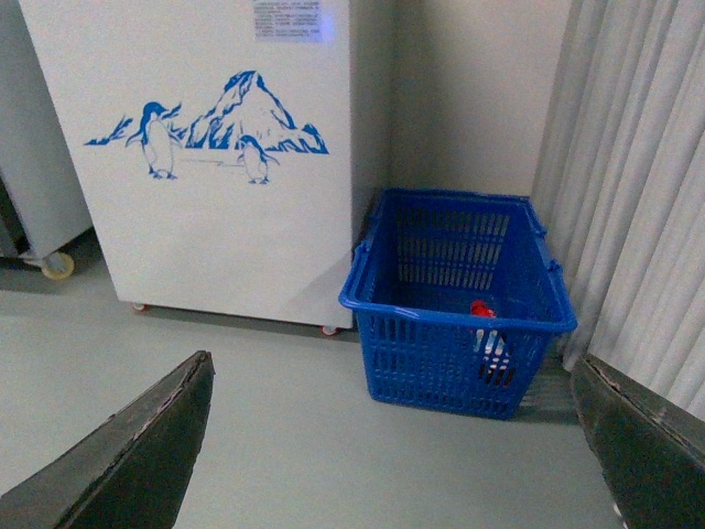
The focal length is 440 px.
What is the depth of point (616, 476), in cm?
8.7
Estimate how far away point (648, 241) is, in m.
0.573
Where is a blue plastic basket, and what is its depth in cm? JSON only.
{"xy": [457, 303], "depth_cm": 103.2}
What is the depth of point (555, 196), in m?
0.927
